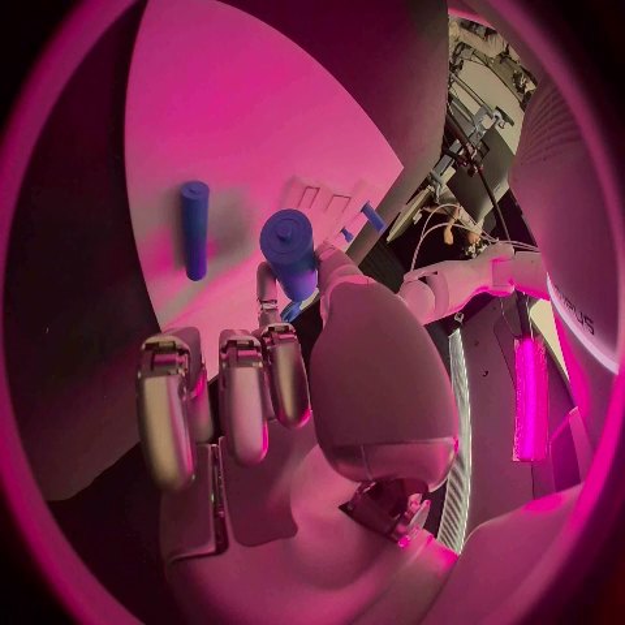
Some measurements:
> For pixel <319, 198> and pixel <254, 149>, whose distance to the camera is larger?
Pixel <319, 198> lies farther out.
> distance camera pixel <181, 263>
Its depth is about 0.096 m.
> Of the two, pixel <300, 126> and pixel <460, 281>, which is closest to the camera?
Pixel <300, 126> is nearer the lens.
> Not the pixel distance, the real one: how far is pixel <460, 281> from pixel <242, 276>?
That's roughly 0.460 m.
> how far pixel <181, 263> from pixel <297, 137>
Roughly 0.100 m.
> Checking: how far is pixel <319, 198> from pixel <254, 149>?
Estimated: 0.070 m.
> From where the camera stands, is pixel <242, 276> or pixel <297, 137> closer?
Pixel <297, 137> is nearer the lens.
